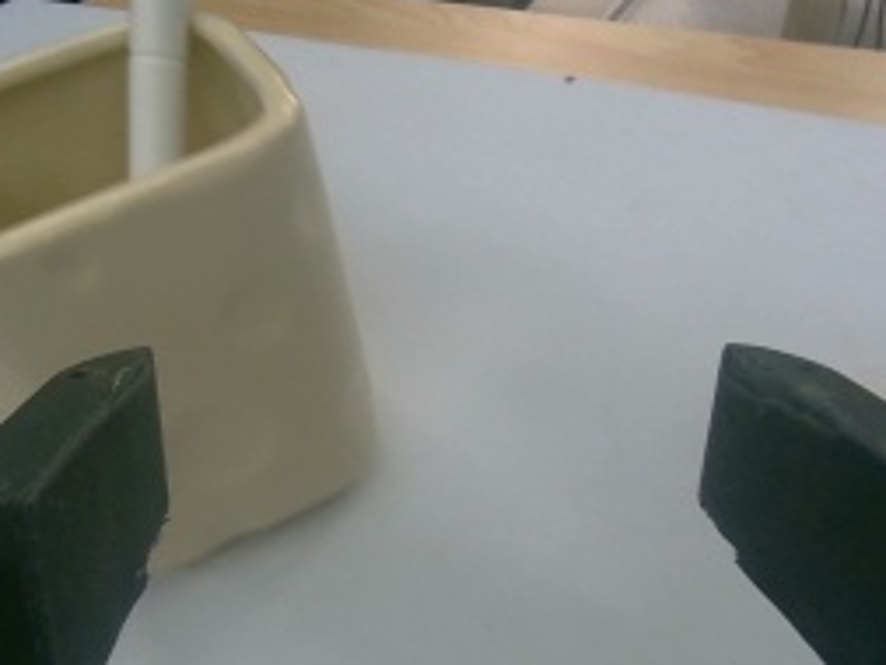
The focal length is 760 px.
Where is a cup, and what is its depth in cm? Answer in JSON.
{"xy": [50, 264], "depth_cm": 12.8}
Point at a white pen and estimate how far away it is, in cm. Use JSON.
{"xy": [148, 22], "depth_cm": 16.4}
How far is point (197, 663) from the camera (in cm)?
18.9
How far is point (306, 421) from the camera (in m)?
0.181
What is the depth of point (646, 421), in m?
0.218
